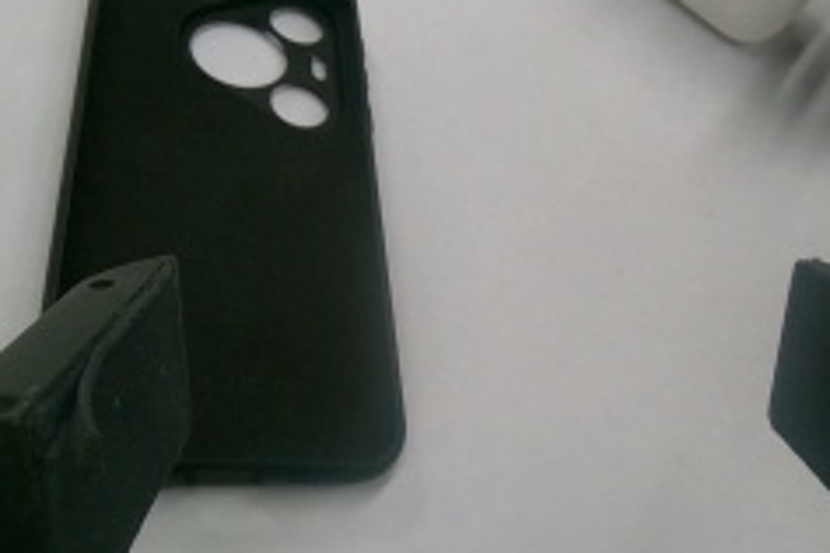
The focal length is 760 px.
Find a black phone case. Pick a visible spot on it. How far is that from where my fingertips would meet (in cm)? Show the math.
Where the fingertips would meet: pixel (471, 334), depth ≈ 11.2 cm
Black phone case: pixel (229, 190), depth ≈ 19.8 cm
Ahead = object depth − fingertip depth = 19.8 − 11.2 = 8.6 cm
Right of the fingertips ≈ -5.5 cm
Down from the fingertips ≈ -3.2 cm
Distance = √(ahead² + right² + down²) = √(8.6² + (-5.5)² + (-3.2)²) = 10.7 cm
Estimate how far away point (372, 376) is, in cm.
18.2
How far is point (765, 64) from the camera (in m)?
0.335
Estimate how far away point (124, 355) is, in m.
0.083
